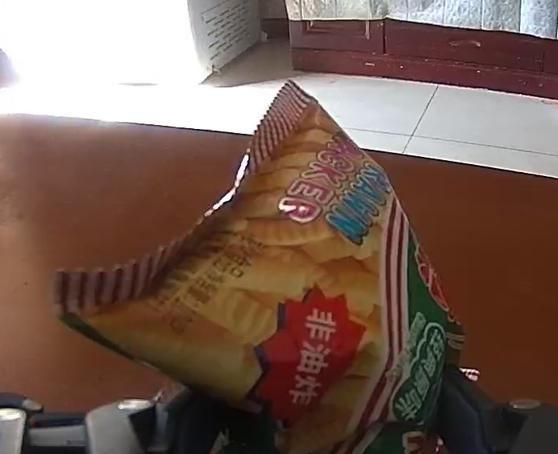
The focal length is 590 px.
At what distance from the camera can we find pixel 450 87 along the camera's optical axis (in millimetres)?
1759

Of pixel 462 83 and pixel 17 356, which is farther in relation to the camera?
pixel 462 83

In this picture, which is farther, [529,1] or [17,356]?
[529,1]

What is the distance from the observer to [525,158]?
4.397 feet

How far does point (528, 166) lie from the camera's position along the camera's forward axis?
1.310 meters

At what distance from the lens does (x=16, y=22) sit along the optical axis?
201.7cm

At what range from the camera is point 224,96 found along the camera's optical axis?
72.08 inches

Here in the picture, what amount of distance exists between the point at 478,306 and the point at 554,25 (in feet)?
5.011

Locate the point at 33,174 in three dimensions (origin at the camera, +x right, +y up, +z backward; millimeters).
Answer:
(-207, 44, -468)

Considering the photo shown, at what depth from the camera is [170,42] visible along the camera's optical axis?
72.08 inches

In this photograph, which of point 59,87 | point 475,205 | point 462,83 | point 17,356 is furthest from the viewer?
point 59,87

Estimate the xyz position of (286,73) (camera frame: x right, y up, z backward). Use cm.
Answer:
(2.1, 51.8, -196.1)

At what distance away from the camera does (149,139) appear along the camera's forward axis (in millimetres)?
504

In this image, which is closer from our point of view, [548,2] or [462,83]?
[548,2]

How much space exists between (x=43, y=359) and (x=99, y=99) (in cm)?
177.6

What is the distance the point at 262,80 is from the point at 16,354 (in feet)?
5.638

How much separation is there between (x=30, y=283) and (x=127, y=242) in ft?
0.225

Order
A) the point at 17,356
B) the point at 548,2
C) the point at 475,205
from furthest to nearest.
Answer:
the point at 548,2
the point at 475,205
the point at 17,356

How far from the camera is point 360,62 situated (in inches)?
73.68

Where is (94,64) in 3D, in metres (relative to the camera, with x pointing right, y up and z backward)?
(-0.668, 0.581, -2.001)

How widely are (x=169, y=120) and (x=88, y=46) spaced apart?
550 millimetres

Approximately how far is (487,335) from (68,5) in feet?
6.583

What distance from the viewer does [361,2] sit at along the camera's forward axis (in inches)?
68.67
